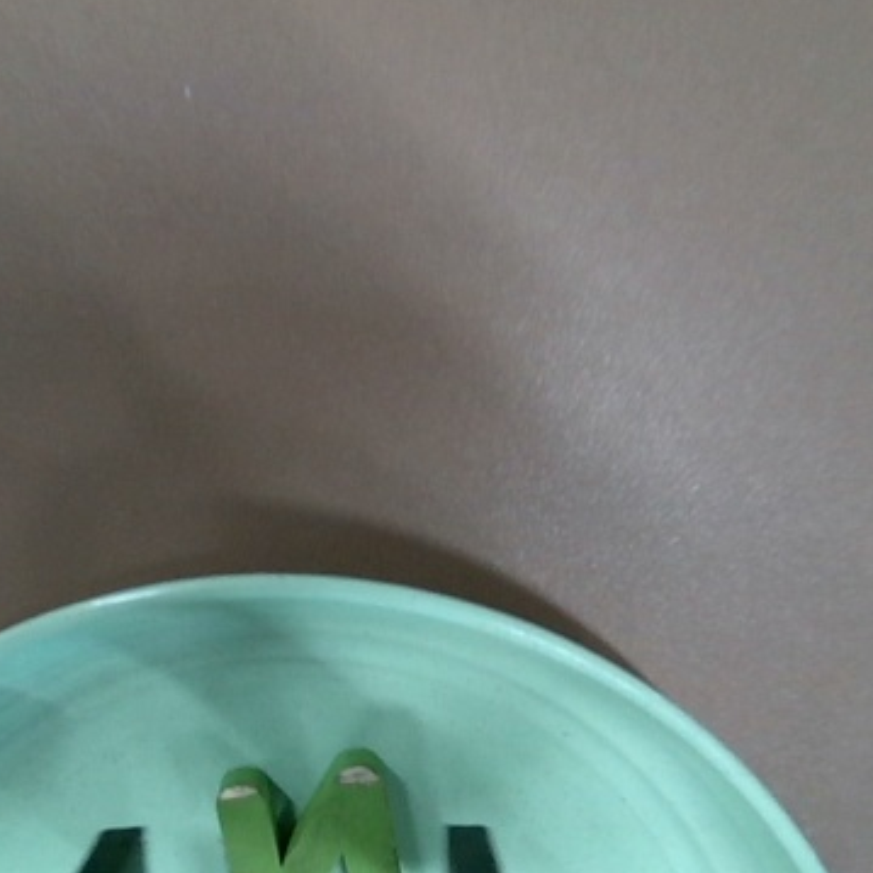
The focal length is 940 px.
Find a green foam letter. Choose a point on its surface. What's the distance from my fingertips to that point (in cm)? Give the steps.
Where the fingertips would meet: pixel (293, 871), depth ~ 16.4 cm
Green foam letter: pixel (283, 859), depth ~ 16.4 cm
Forward = object depth - fingertip depth = 16.4 - 16.4 = 0.0 cm
Right of the fingertips ~ -0.2 cm
Down from the fingertips ~ -0.2 cm
Distance = sqrt(forward**2 + right**2 + down**2) = sqrt(0.0**2 + (-0.2)**2 + (-0.2)**2) = 0.3 cm
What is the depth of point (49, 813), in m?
0.170
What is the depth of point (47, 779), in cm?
16.8
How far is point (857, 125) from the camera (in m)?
0.148
